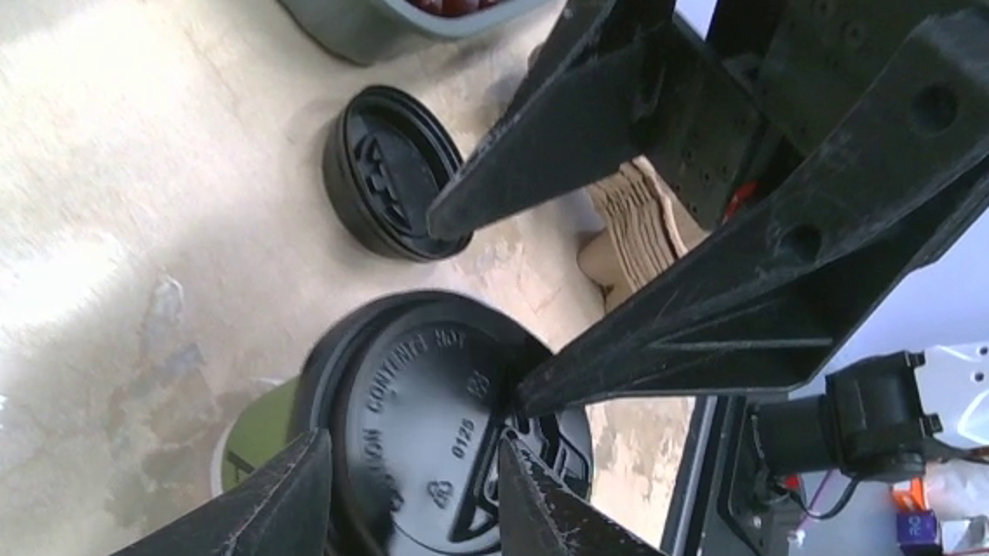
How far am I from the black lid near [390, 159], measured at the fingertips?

9.3 in

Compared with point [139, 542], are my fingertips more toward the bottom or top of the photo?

top

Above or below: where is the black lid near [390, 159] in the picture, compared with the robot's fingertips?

above

